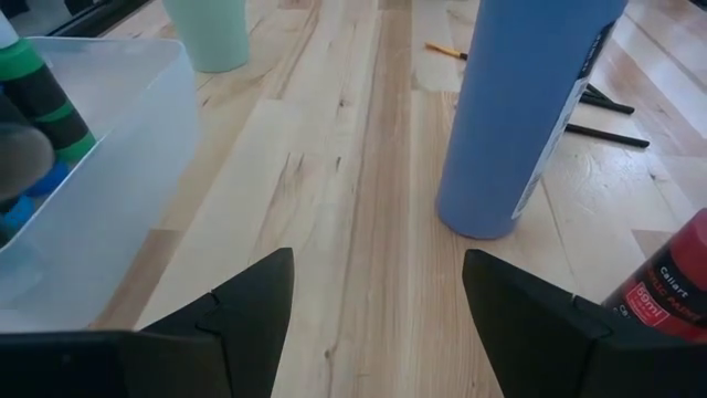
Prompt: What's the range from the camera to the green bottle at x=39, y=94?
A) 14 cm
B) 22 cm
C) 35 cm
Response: B

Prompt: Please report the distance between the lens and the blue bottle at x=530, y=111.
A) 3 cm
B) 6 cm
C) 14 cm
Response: C

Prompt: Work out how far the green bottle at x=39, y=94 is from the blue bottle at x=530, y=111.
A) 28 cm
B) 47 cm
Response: A

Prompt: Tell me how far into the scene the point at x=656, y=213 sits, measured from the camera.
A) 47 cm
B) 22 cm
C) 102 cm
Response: B

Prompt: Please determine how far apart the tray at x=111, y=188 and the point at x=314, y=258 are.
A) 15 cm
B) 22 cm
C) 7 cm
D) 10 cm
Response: D

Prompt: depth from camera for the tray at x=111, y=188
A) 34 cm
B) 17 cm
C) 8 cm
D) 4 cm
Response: B

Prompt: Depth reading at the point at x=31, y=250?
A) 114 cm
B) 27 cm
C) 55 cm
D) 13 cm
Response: D

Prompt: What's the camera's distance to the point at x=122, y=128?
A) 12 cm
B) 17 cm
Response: B

